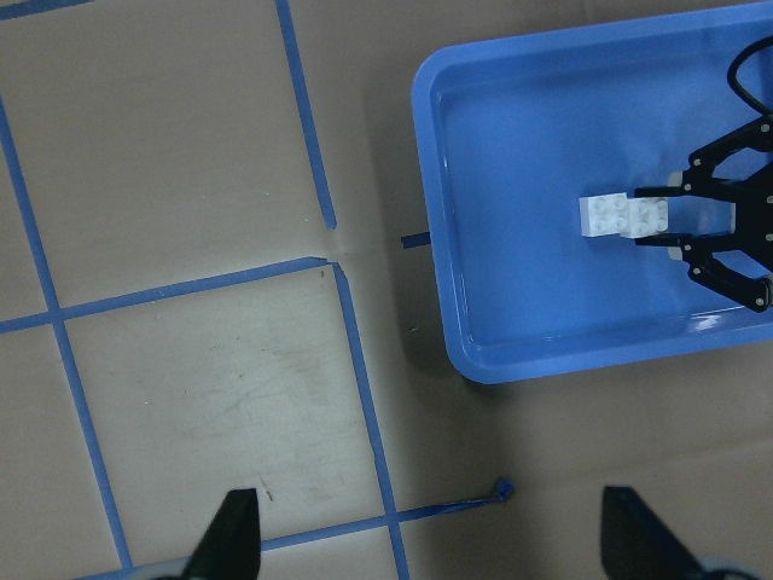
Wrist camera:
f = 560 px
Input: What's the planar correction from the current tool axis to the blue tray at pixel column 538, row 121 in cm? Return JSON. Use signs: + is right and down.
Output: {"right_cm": 10.8, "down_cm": -16.3}
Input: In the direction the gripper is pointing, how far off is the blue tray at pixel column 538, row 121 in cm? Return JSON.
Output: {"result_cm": 32.4}
